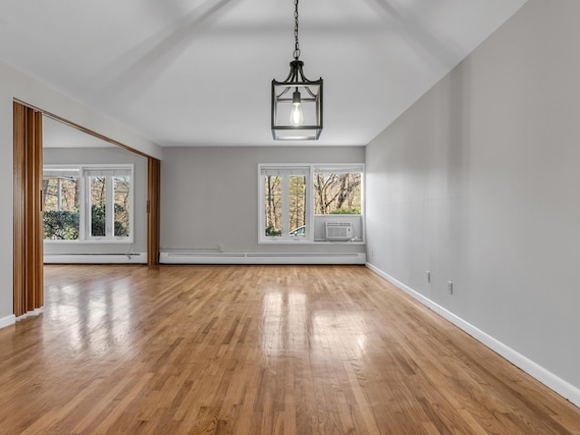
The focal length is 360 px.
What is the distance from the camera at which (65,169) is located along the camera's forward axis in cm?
802

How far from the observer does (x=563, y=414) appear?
197 centimetres

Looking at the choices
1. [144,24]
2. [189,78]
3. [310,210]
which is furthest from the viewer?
[310,210]

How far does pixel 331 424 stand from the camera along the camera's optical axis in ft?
5.98

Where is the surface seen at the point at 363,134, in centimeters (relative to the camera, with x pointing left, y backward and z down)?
(-138, -688, -156)

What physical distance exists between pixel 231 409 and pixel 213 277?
4446 millimetres

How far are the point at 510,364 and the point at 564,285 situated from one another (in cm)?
77

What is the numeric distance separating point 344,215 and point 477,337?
502 cm

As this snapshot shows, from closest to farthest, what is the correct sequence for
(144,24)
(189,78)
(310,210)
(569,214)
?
(569,214), (144,24), (189,78), (310,210)

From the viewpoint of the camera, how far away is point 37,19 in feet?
9.24

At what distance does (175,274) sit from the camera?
660cm

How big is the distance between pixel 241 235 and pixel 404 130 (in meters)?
4.11

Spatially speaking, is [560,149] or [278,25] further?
[278,25]

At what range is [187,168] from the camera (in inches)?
311

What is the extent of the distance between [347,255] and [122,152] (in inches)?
212

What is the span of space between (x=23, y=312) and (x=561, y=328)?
4.72m

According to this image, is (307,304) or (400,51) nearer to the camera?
(400,51)

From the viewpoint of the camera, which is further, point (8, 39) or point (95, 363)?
point (8, 39)

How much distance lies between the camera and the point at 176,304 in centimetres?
432

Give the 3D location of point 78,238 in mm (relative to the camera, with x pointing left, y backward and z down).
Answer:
(4716, -7997, 478)

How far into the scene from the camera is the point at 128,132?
6312 mm

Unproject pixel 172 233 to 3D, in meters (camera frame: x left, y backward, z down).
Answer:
(2.57, -7.90, 0.36)

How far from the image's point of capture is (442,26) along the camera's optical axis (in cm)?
295
